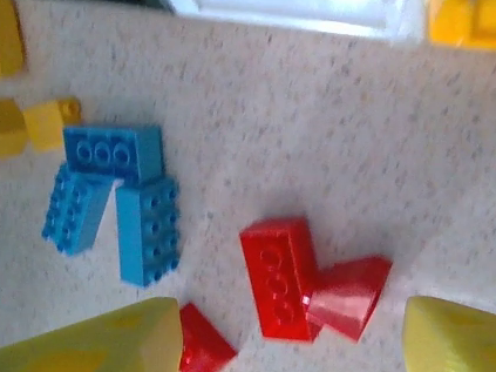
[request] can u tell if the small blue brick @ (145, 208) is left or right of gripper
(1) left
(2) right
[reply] (1)
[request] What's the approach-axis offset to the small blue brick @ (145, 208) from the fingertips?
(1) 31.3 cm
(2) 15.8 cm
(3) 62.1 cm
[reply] (2)
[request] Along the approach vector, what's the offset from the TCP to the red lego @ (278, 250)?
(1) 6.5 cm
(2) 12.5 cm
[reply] (2)
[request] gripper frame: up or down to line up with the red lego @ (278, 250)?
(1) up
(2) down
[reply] (2)
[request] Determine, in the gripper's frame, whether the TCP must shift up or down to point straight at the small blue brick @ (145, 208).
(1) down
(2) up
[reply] (1)
